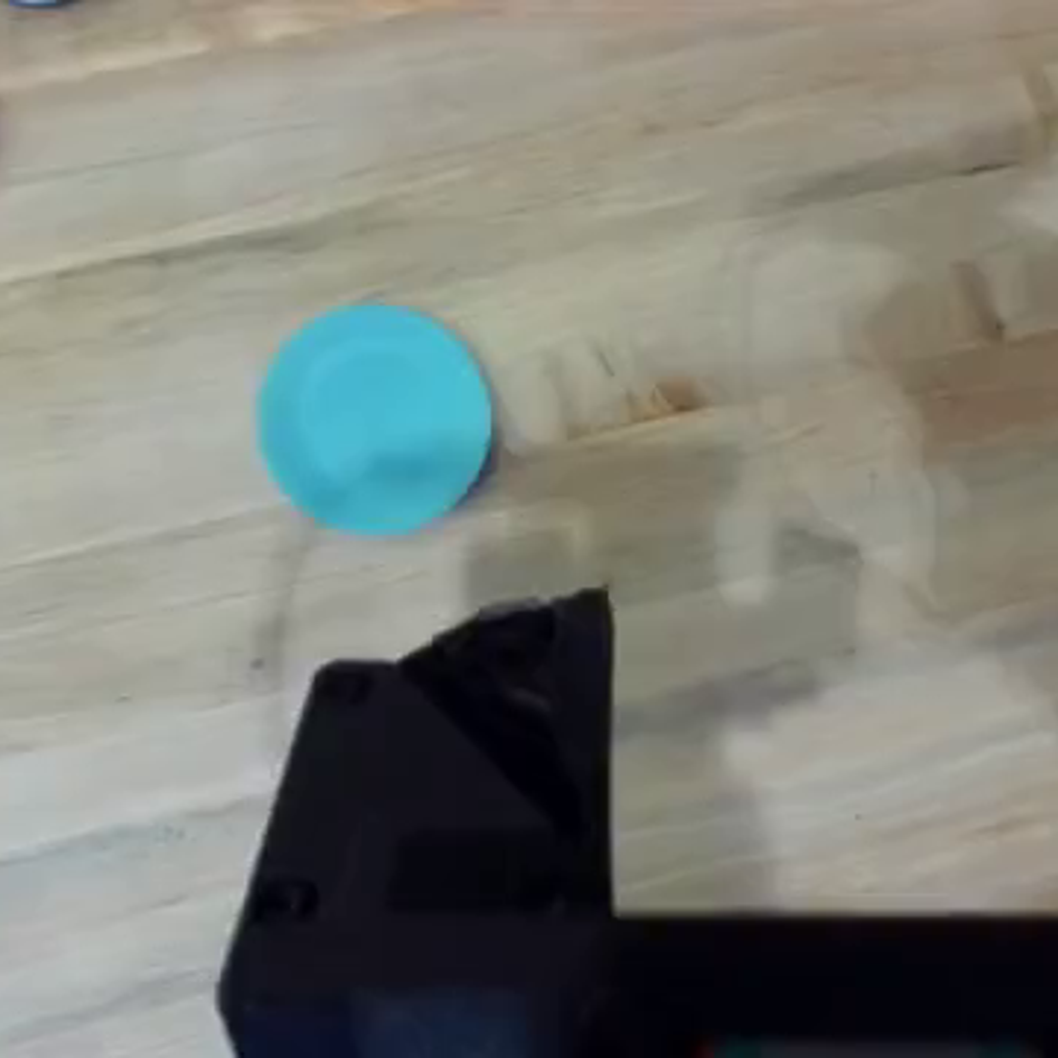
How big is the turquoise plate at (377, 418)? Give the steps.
Physical size ≈ 11.9 cm
Edges: (257, 418), (495, 418)
Apparent size = 495 − 257 = 238 px
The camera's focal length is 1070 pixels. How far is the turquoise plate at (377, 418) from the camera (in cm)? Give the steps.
Distance = focal length × physical size / apparent size = 1070 × 11.9 / 238 = 53.5 cm
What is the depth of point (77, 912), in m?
0.534
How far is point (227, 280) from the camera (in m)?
0.538
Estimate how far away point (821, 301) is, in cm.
55.8
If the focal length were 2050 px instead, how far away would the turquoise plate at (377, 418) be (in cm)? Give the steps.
Distance = focal length × physical size / apparent size = 2050 × 11.9 / 238 = 102.5 cm
